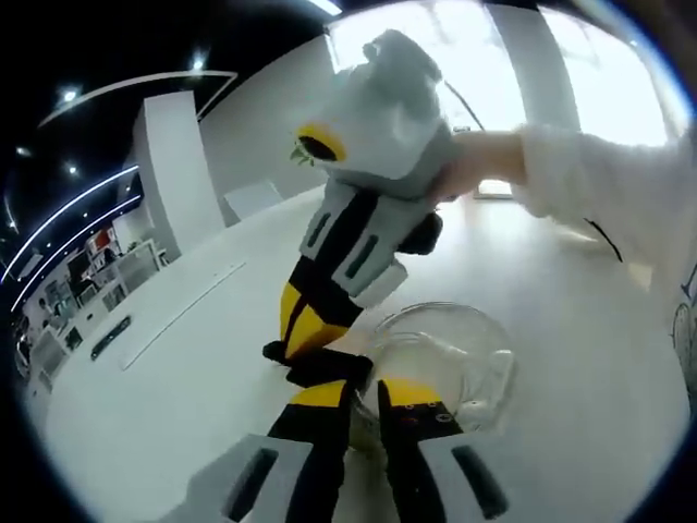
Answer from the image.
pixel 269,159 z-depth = 228.3 cm.
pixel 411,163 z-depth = 9.3 cm.
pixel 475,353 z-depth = 12.3 cm.
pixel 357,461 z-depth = 8.4 cm.
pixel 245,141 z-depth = 221.7 cm.
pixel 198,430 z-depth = 10.0 cm.
